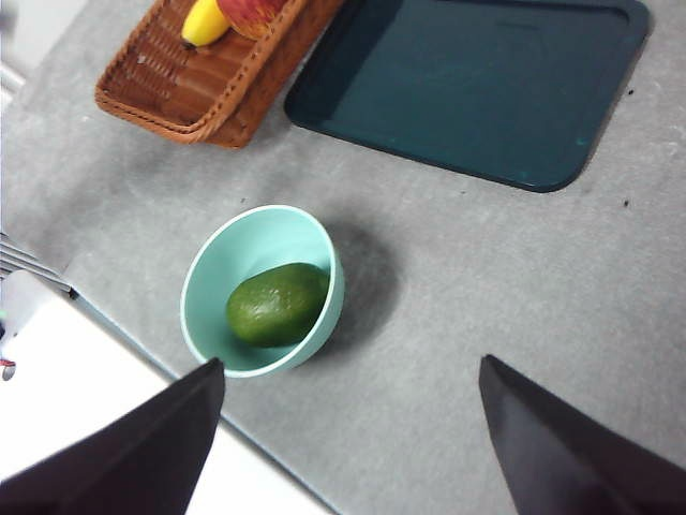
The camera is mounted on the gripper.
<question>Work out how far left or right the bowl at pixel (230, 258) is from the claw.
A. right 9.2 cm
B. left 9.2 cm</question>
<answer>B</answer>
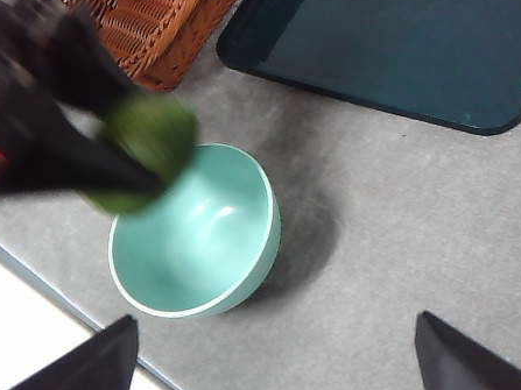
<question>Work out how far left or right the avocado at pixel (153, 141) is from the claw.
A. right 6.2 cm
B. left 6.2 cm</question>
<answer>B</answer>
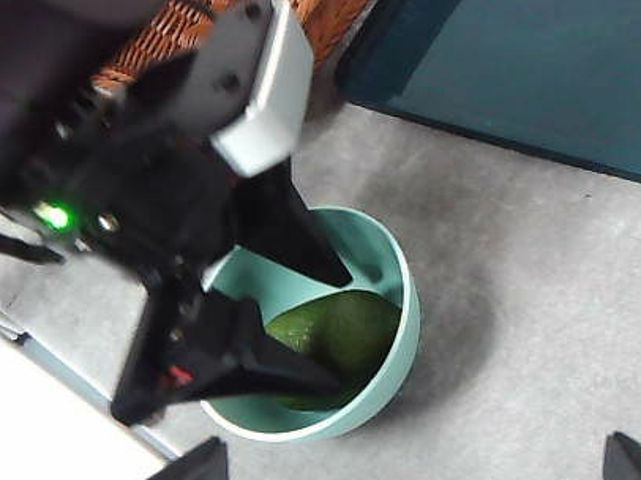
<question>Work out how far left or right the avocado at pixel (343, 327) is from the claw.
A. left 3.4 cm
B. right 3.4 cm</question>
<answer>A</answer>
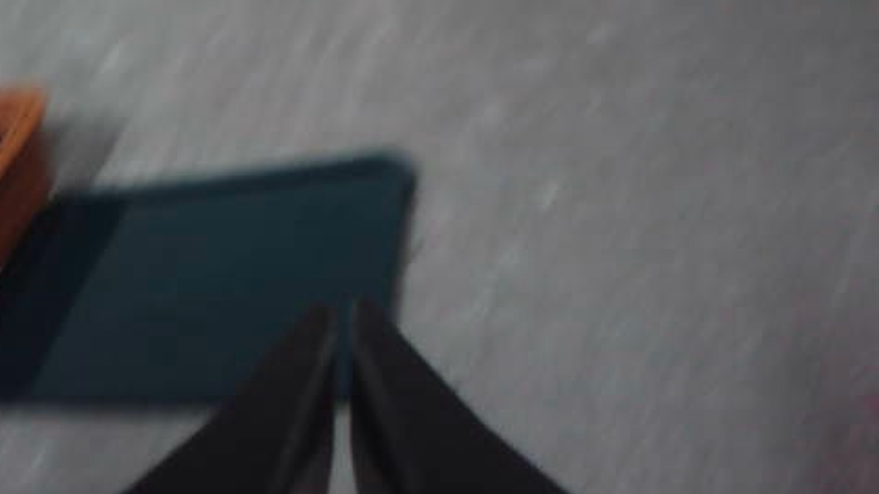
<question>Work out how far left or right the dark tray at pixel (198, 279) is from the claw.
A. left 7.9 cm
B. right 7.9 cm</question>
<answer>A</answer>
